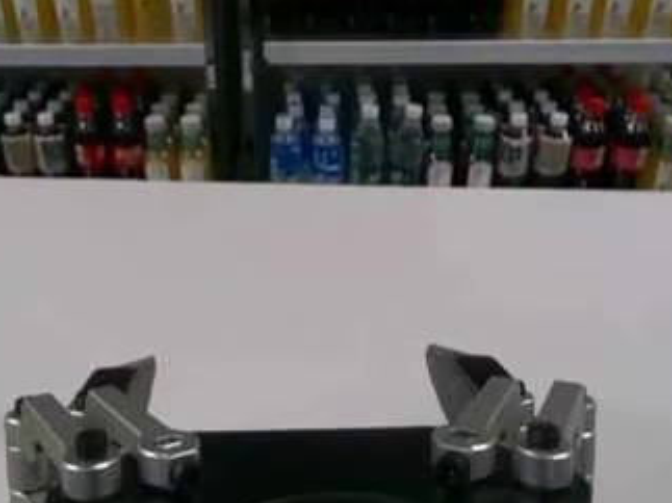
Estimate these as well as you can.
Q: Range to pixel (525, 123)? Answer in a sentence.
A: Pixel (525, 123) sits 1.30 m from the camera.
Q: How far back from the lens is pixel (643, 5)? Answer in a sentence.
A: From the lens, pixel (643, 5) is about 1.21 m away.
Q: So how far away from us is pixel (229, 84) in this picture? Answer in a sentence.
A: Measured from the camera, pixel (229, 84) is 1.18 m away.
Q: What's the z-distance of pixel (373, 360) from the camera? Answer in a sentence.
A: The scene depth at pixel (373, 360) is 0.40 m.
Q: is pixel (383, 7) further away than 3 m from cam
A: Nope
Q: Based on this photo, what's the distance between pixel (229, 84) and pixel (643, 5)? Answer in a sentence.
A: The distance of pixel (229, 84) from pixel (643, 5) is about 0.73 m.
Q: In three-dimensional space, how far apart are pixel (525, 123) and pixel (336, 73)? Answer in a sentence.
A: Pixel (525, 123) and pixel (336, 73) sit about 0.42 m from each other.
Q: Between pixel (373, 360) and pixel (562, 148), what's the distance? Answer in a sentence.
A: The direct distance between pixel (373, 360) and pixel (562, 148) works out to 1.02 m.
